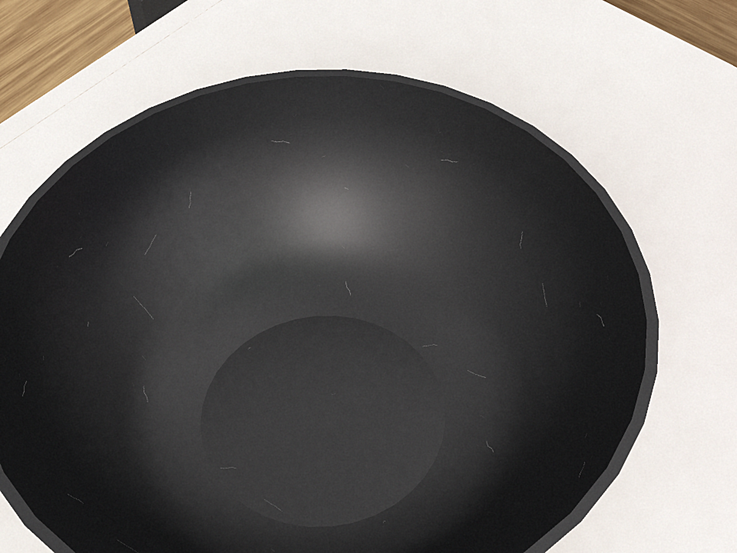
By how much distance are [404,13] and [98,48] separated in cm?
79.5

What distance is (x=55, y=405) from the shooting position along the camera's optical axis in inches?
12.31

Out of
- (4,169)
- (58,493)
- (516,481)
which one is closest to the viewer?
(58,493)

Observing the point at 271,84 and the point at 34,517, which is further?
the point at 271,84

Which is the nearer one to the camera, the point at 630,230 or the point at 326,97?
the point at 630,230

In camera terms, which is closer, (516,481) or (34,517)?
(34,517)

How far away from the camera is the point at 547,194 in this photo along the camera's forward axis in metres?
0.333

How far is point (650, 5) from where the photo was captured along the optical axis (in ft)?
1.884

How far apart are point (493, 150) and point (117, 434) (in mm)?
136

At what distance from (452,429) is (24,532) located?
0.124m

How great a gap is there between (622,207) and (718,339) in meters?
0.059

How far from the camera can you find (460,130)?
0.346 meters

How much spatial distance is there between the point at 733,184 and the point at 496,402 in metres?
0.127

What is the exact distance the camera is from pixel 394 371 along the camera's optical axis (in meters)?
0.348

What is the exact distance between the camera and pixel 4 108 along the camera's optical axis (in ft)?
3.680

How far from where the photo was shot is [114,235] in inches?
13.50

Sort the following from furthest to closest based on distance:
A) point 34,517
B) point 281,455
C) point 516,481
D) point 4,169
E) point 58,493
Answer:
1. point 4,169
2. point 281,455
3. point 516,481
4. point 58,493
5. point 34,517

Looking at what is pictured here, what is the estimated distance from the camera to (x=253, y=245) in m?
0.364

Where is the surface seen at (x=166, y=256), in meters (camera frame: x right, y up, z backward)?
(-0.062, 0.006, -0.354)

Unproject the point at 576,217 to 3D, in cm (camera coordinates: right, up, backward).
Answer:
(5.8, 1.7, -32.5)

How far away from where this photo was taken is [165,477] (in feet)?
1.063

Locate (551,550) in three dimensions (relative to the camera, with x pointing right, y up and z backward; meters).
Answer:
(0.050, -0.075, -0.316)
